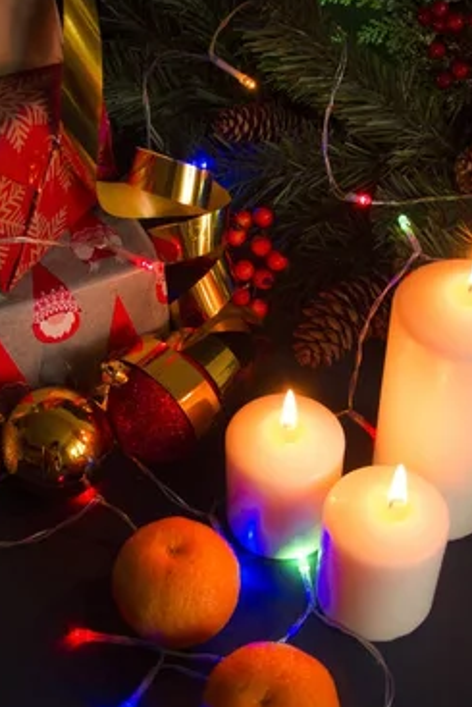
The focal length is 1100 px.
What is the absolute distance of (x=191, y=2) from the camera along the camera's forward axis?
104 cm

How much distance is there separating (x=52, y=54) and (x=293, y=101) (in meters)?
0.26

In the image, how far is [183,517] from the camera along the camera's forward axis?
91 cm

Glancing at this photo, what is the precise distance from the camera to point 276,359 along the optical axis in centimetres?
105

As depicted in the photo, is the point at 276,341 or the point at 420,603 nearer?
the point at 420,603

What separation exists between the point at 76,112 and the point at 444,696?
531 mm

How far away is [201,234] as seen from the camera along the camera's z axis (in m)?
1.00

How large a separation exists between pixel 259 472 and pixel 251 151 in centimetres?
37

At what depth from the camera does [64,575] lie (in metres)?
0.89

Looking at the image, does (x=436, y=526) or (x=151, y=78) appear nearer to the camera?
(x=436, y=526)

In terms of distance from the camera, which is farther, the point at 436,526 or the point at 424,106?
the point at 424,106

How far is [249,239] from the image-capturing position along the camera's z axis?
1.11 meters

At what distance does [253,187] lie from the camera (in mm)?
1087

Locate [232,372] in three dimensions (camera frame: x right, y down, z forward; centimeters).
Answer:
(0, 2, 97)

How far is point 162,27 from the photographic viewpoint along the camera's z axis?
3.54ft

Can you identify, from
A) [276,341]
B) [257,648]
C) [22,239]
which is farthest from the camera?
[276,341]

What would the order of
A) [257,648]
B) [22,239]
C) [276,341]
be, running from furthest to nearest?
1. [276,341]
2. [22,239]
3. [257,648]

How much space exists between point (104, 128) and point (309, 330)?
0.25 metres

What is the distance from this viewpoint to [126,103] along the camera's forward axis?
41.9 inches

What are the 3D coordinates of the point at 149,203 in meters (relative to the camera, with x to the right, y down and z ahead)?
(-0.08, -0.13, 0.97)

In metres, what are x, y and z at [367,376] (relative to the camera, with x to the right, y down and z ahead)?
(0.12, 0.02, 1.05)

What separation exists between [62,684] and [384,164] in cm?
56

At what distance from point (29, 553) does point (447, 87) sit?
22.9 inches
